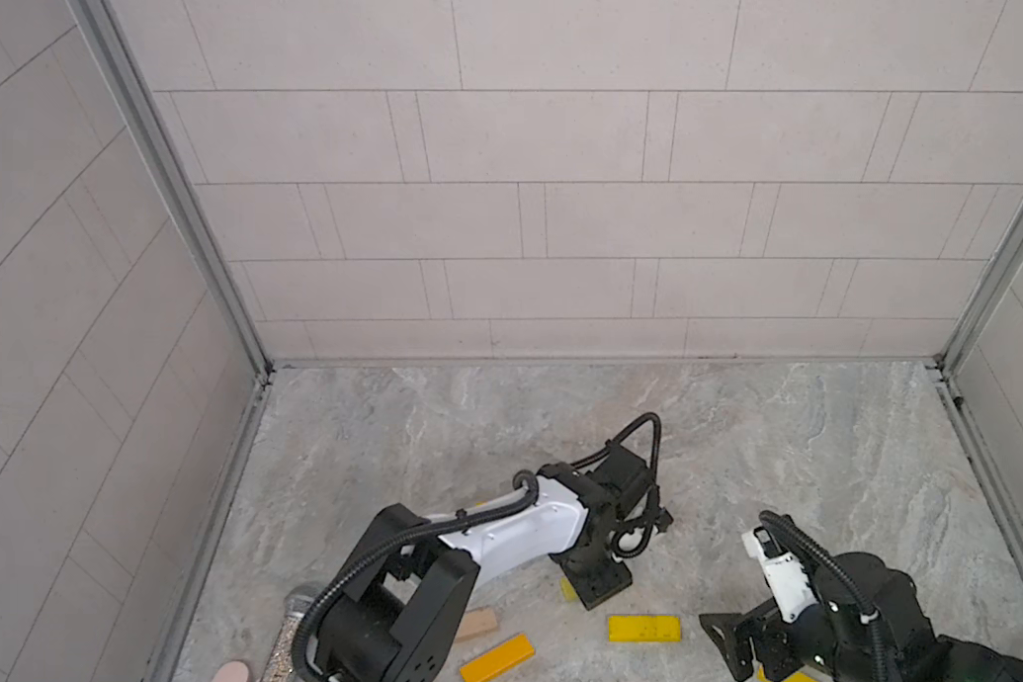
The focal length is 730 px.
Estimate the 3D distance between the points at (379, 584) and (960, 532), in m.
0.824
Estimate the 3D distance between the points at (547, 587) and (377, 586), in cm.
42.8
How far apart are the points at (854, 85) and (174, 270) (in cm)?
95.7
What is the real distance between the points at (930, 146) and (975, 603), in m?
0.611
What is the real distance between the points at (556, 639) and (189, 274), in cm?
74.3
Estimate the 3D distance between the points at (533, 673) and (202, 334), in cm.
69.5
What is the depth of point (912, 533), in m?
1.021
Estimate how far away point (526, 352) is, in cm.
125.2
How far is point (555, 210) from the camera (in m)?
1.043
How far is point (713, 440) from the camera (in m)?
1.128
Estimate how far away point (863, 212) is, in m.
1.045
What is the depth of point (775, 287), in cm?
116.9
